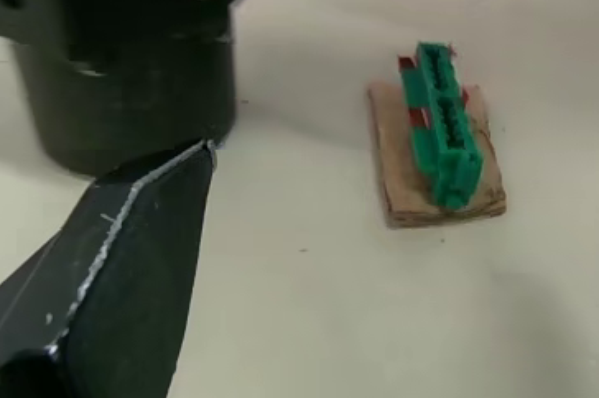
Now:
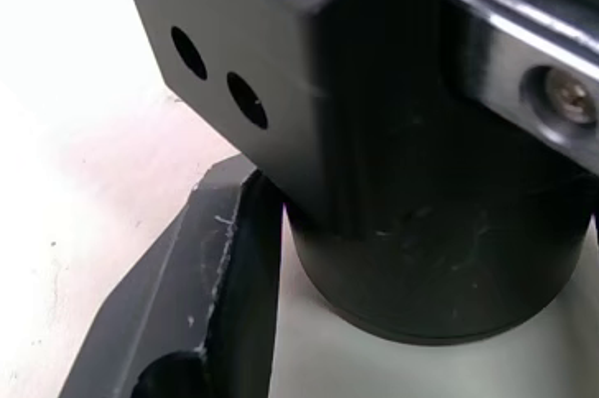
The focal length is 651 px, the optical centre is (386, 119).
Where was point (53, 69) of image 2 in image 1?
out of view
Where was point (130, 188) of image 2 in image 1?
out of view
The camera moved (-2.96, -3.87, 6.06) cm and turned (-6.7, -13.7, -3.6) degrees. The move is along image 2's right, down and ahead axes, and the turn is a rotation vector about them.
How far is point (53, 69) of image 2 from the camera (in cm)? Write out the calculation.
Same point in image 1: out of view, so can't triangulate
Estimated depth ≈ 13.0 cm
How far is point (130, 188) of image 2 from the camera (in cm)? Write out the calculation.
Same point in image 1: out of view, so can't triangulate
Estimated depth ≈ 10.9 cm
